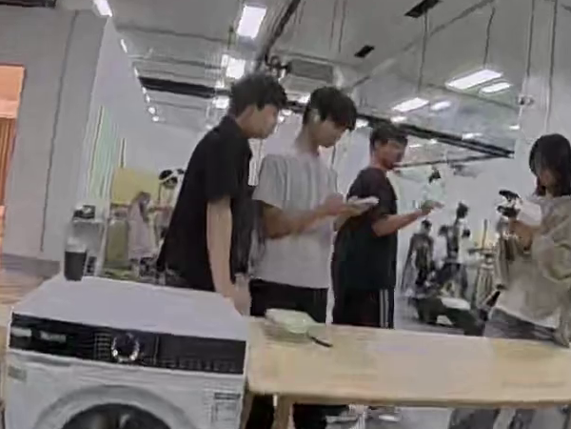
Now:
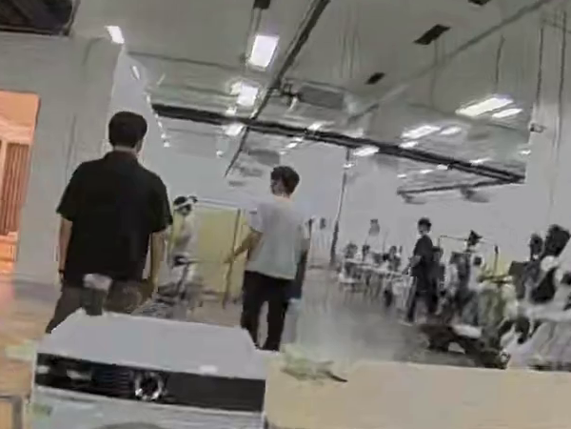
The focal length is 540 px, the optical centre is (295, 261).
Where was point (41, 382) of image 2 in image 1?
[16, 345]
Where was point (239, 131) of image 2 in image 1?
[227, 103]
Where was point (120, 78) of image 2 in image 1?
[106, 51]
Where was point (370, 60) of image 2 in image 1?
[360, 33]
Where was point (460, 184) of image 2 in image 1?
[449, 158]
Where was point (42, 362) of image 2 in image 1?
[17, 325]
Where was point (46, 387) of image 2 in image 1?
[21, 350]
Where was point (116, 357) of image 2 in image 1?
[94, 318]
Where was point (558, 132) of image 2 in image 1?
[547, 107]
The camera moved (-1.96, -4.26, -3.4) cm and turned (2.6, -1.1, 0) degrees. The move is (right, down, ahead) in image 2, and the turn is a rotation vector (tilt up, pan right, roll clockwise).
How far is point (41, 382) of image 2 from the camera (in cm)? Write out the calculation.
Same point in image 1: (16, 345)
Lens distortion: too large to triangulate
Depth by eye ≈ 119.4 cm
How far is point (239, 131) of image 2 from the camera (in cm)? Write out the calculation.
Same point in image 1: (227, 103)
Lens distortion: small
Corrected for the turn = (227, 103) rotated by (-2.6, 1.1, 0) degrees = (238, 130)
Disparity in x = 238 − 239 = -1 px, too small to triangulate
Depth by eye ≈ 772.6 cm
